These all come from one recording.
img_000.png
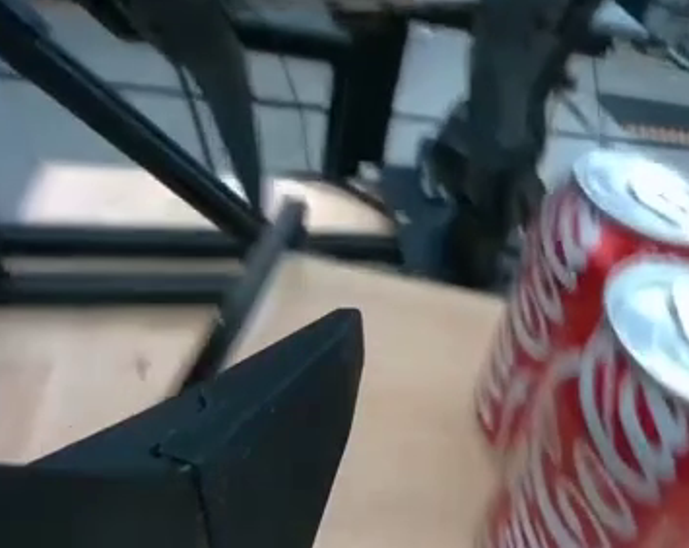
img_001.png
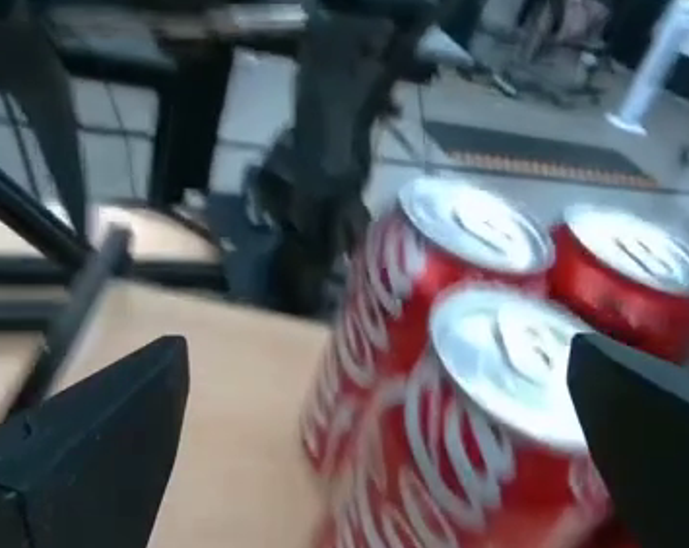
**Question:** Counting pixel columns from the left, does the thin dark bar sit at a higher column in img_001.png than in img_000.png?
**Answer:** no

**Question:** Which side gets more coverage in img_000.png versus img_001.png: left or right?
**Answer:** left

